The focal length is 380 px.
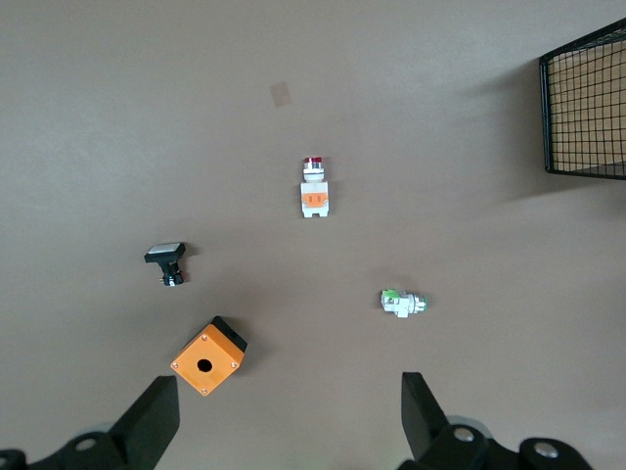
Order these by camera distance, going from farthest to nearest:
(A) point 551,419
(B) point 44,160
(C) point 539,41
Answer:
(A) point 551,419
(B) point 44,160
(C) point 539,41

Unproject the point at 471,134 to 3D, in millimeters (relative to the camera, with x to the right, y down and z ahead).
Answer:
(217, -146, 526)

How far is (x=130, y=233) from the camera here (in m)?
0.568

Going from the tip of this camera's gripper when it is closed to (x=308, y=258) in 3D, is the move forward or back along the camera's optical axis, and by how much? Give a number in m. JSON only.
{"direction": "forward", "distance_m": 0.409}

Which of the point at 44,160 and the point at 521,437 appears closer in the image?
the point at 44,160

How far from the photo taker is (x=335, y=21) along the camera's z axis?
495mm

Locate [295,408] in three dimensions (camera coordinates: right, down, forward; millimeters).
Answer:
(-34, 285, 635)

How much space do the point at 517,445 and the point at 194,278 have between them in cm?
61.3

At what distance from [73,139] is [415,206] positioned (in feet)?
1.638

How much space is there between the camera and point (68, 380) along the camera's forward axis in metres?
0.630

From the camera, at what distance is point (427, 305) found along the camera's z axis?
1.929 feet

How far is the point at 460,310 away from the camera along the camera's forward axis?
1.933 ft

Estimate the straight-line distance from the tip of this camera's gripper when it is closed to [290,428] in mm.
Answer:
548

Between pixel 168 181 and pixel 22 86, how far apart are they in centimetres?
23.3

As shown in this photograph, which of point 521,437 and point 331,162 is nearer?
point 331,162

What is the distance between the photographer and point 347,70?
0.509 metres

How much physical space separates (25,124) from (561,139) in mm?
749

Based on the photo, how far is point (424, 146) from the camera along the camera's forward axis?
0.531 m

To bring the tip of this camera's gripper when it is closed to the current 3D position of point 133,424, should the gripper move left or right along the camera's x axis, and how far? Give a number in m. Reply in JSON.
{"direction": "left", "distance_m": 0.045}

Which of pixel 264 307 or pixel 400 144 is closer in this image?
pixel 400 144

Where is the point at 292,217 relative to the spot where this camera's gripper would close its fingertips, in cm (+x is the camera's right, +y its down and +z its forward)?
(-2.4, -9.4, 39.4)

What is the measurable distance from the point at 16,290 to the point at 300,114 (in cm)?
52.3

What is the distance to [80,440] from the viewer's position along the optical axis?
0.341 feet

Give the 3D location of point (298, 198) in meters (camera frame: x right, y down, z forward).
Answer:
(-0.025, -0.059, 0.552)

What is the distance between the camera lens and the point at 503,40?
1.630ft

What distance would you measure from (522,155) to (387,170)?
0.627 ft

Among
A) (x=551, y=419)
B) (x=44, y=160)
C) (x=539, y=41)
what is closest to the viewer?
(x=539, y=41)
